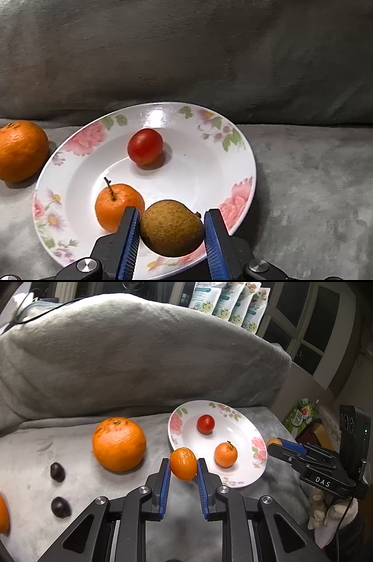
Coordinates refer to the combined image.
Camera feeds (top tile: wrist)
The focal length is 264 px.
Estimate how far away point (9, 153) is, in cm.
22.9
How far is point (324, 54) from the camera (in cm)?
19.2
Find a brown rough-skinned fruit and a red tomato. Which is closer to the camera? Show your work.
Brown rough-skinned fruit: pixel (171, 228), depth: about 10.6 cm
Red tomato: pixel (145, 146), depth: about 22.5 cm
Comparison: 10.6 < 22.5
Answer: brown rough-skinned fruit
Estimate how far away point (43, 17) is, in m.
0.217
